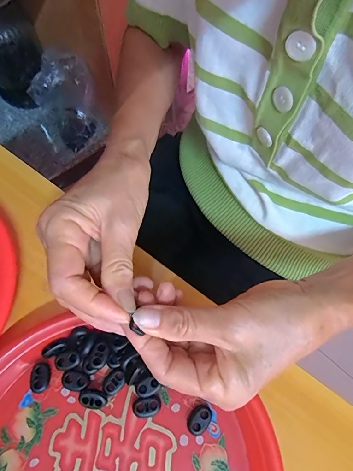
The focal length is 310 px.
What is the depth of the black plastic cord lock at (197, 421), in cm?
24.5
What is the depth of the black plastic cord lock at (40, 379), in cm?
25.1
